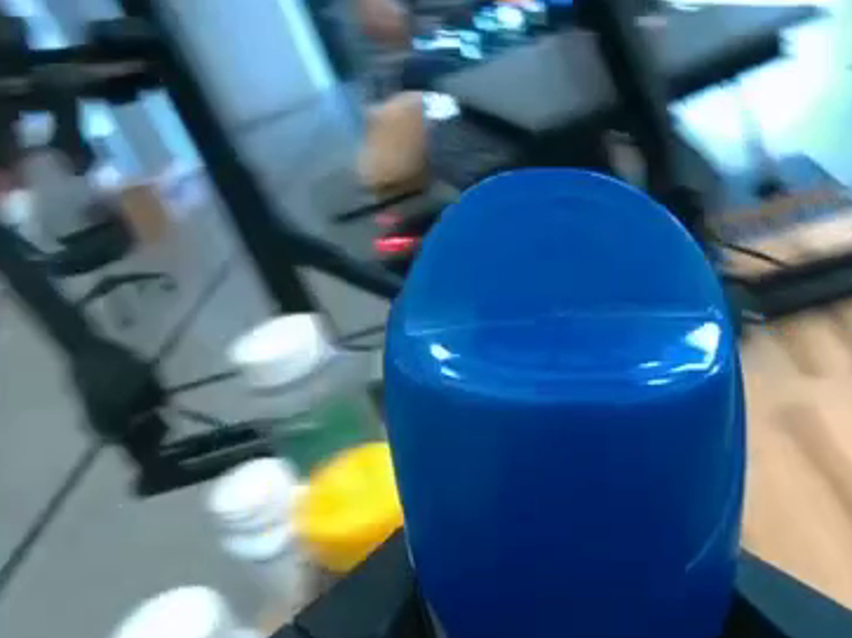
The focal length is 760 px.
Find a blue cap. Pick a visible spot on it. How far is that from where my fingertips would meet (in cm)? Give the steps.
Where the fingertips would meet: pixel (566, 554), depth ≈ 10.9 cm
Blue cap: pixel (566, 444), depth ≈ 6.7 cm
Ahead = object depth − fingertip depth = 6.7 − 10.9 = -4.2 cm
Right of the fingertips ≈ -0.4 cm
Down from the fingertips ≈ -1.7 cm
Straight-line distance = √(ahead² + right² + down²) = √((-4.2)² + (-0.4)² + (-1.7)²) = 4.5 cm
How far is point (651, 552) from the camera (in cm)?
7.2
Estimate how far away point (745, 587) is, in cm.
8.3
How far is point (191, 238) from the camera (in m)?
4.582
